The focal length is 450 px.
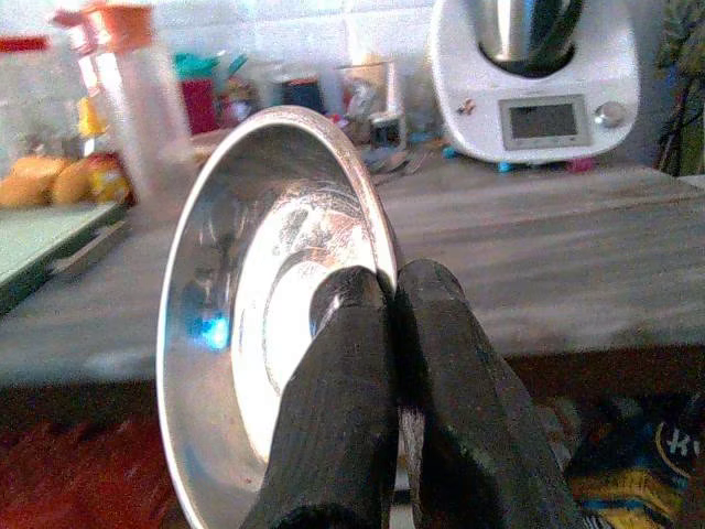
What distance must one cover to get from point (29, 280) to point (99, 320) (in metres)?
0.108

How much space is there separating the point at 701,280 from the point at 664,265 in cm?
2.9

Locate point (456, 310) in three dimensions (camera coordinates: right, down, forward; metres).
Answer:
(0.018, 0.009, 0.076)

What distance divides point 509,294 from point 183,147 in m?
0.439

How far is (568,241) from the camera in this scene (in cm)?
42.0

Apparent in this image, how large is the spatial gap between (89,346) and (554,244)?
0.405 m

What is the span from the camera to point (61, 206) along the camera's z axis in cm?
60.3

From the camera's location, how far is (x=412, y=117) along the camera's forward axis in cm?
84.2

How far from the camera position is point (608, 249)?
15.77 inches

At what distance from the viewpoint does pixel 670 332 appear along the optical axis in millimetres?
297

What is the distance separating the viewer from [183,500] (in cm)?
15.7

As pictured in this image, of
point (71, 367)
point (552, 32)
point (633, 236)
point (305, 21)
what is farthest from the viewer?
point (305, 21)

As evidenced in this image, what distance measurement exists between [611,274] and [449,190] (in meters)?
0.274

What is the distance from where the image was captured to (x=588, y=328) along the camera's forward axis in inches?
11.96

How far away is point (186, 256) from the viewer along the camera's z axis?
0.615ft

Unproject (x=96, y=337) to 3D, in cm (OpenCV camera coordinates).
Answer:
(-19.6, 6.0, 34.1)

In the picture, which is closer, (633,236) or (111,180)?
(633,236)

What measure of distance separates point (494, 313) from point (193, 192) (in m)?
0.233

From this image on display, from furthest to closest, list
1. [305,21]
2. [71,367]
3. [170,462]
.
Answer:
[305,21], [71,367], [170,462]

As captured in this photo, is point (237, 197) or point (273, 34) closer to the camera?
point (237, 197)

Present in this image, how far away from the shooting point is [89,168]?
63.2 centimetres

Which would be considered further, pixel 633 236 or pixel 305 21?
pixel 305 21

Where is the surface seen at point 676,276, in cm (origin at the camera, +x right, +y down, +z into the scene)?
(26.0, 1.3, 35.3)
